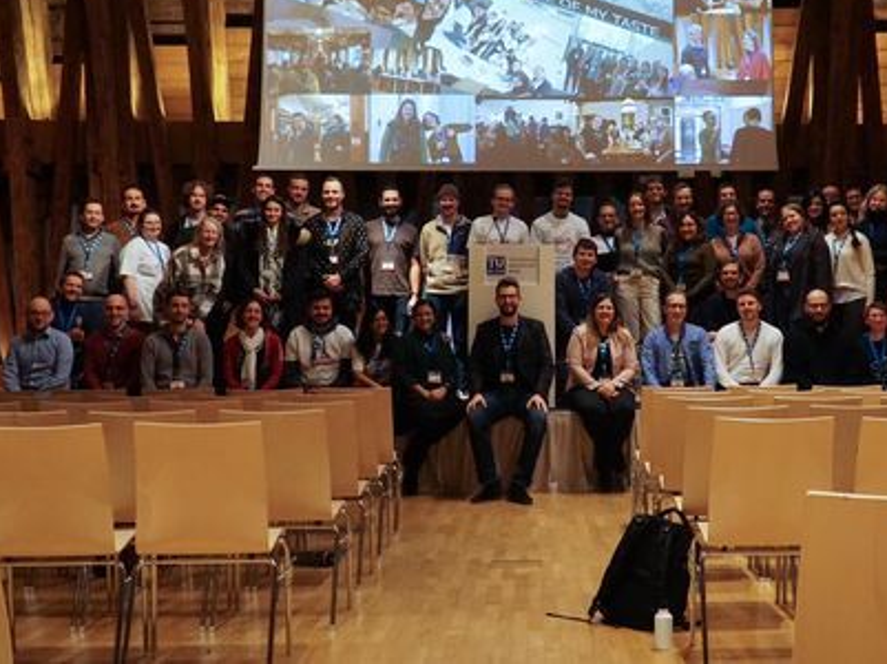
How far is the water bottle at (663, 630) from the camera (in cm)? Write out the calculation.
Endpoints: (663, 608), (663, 652)
Physical span: about 14.3 cm
Span in pixels = 652 - 608 = 44 px
Focal length: about 1450 px
Depth = focal length * physical span / span in pixels = 1450 * 14.3 / 44 = 471.2 cm
